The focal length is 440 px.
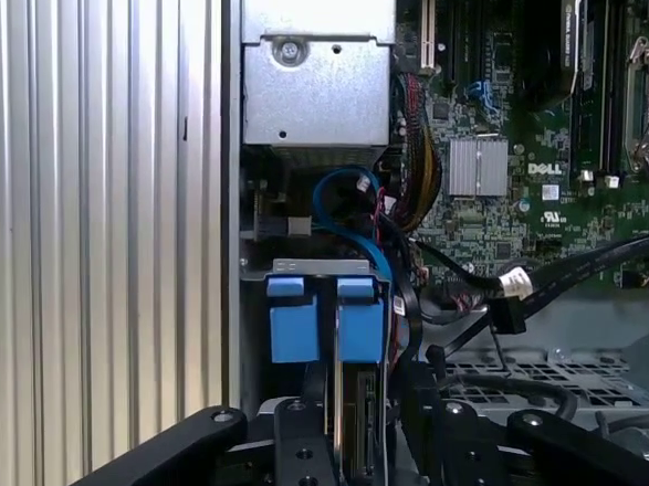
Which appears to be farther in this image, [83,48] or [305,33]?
[83,48]

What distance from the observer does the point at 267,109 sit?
0.188 meters

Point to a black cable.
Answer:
[574, 266]

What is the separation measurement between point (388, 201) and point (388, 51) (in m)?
0.120

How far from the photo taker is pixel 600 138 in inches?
12.11

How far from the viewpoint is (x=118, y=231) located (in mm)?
360

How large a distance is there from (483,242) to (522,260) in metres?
0.034

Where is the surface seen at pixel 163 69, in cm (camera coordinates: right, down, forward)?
(-13.1, -14.1, 35.4)

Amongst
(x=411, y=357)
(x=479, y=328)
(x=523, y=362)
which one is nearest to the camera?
(x=411, y=357)

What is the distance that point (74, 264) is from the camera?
36.1 cm

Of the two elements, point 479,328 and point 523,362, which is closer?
point 479,328

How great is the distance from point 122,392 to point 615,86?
18.15 inches

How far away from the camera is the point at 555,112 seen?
0.329m

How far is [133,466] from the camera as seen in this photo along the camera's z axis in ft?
0.282

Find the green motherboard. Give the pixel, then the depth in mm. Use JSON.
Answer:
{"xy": [508, 196], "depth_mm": 333}

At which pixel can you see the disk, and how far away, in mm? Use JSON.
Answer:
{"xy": [360, 418], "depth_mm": 210}

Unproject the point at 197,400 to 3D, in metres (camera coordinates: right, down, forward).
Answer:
(-0.107, 0.132, 0.366)

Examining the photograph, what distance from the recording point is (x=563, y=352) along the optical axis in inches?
13.83

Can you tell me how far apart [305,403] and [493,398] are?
0.680 feet

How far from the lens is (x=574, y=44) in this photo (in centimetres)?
25.6
